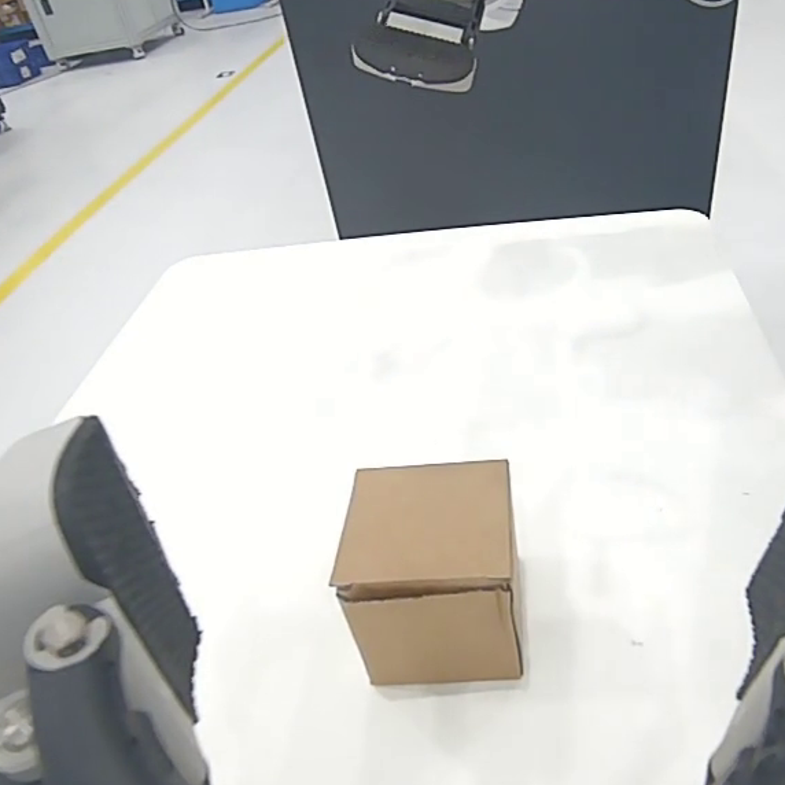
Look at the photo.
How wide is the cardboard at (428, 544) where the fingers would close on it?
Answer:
Somewhere near 8.2 cm.
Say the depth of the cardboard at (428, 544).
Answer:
Roughly 30.3 cm.
